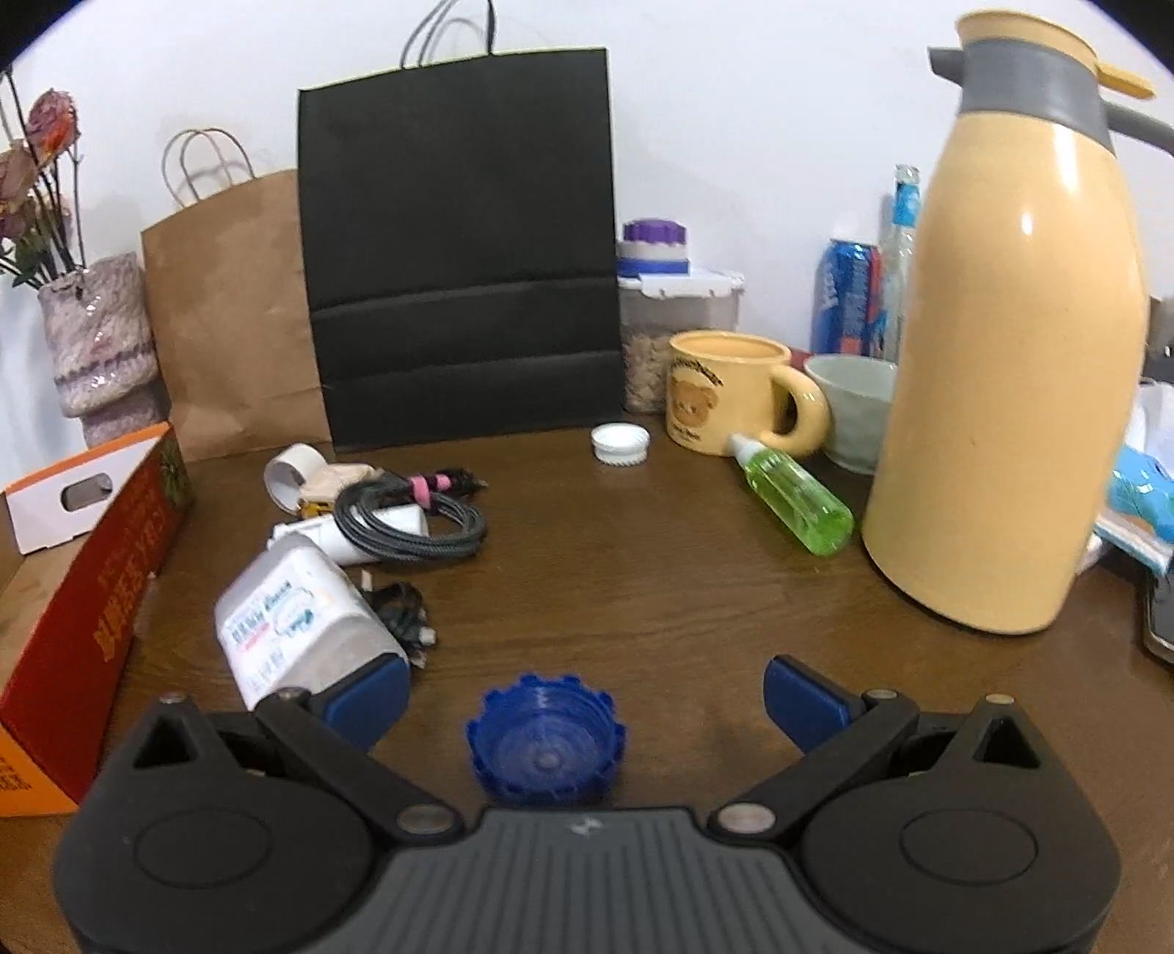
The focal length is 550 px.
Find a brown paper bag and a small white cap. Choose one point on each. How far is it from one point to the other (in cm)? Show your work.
Brown paper bag: at (226, 286), depth ≈ 39.2 cm
Small white cap: at (621, 445), depth ≈ 38.8 cm
Difference in the image plane ≈ 40.0 cm
Depth difference = 39.2 - 38.8 = 0.4 cm
Straight-line distance = √(difference in the image plane² + depth difference²) = √(40.0² + 0.4²) = 40.0 cm
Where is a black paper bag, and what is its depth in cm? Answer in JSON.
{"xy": [458, 207], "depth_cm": 36.1}
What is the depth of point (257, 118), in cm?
35.4
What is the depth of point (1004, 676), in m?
0.201
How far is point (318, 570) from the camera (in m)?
0.199
